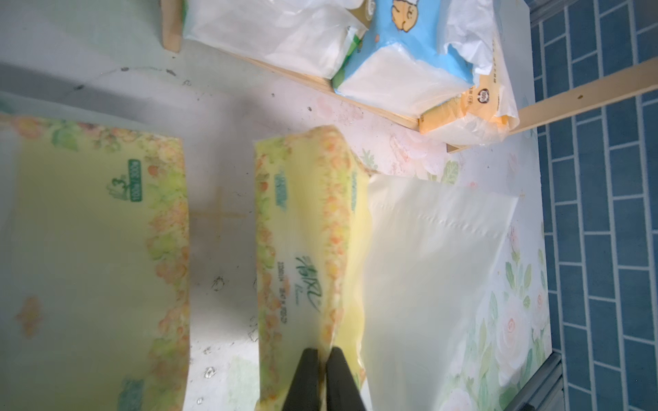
<question>Relative to the camera, is the surface at x=82, y=193 farther off than the surface at x=571, y=157?
[A] No [B] Yes</question>
<answer>[A] No</answer>
<question>farther from camera: the surface at x=342, y=219 or the surface at x=547, y=161?
[A] the surface at x=342, y=219 [B] the surface at x=547, y=161</question>
<answer>[B] the surface at x=547, y=161</answer>
<question>How much further from the lens than the surface at x=202, y=330 is the surface at x=542, y=52?
[A] 38.0 cm [B] 26.4 cm</question>
<answer>[A] 38.0 cm</answer>
